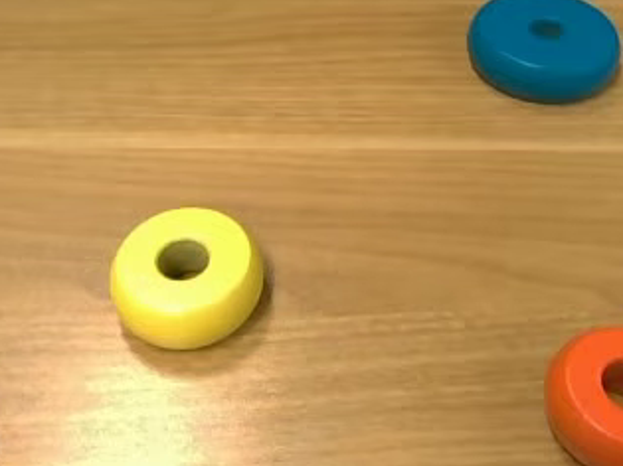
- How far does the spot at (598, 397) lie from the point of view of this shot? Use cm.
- 21.3 cm
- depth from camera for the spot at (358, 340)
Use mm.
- 250 mm
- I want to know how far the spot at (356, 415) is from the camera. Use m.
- 0.233 m
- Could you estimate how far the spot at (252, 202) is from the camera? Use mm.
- 290 mm
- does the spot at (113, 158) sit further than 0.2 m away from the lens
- yes
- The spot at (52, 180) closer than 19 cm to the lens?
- no
